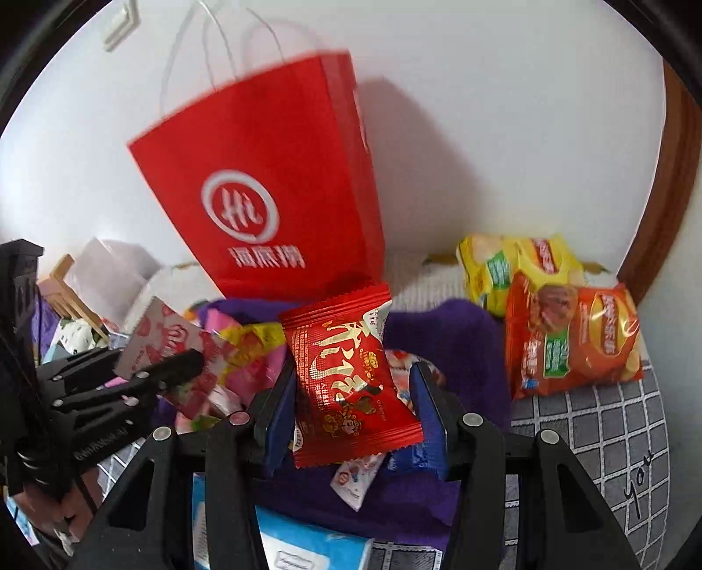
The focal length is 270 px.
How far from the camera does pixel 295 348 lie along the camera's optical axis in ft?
0.37

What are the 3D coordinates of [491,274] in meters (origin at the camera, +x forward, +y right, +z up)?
(0.259, 0.142, 0.025)

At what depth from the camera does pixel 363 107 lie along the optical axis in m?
0.25

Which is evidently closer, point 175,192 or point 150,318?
point 150,318

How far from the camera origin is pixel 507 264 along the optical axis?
0.847 feet

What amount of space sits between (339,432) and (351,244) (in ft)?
0.61

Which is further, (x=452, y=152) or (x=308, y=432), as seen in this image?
(x=452, y=152)

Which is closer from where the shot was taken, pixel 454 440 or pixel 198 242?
pixel 454 440

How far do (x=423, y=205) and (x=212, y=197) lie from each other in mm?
254

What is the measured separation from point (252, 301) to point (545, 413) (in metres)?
0.34

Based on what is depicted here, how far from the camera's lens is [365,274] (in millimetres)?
283

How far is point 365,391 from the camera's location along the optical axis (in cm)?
9.6

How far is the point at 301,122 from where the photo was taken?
0.532 ft

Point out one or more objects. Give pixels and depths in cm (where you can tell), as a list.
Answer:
- wooden rack (69, 289)
- blue box (306, 549)
- orange chip bag (575, 337): 18.8 cm
- yellow chip bag (513, 267): 25.5 cm
- grey checked mat (592, 421)

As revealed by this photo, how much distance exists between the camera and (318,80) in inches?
5.37

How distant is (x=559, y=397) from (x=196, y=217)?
0.42m

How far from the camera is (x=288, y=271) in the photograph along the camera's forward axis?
290 mm

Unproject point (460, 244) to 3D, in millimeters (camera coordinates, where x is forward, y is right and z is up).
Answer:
(318, 130, 67)
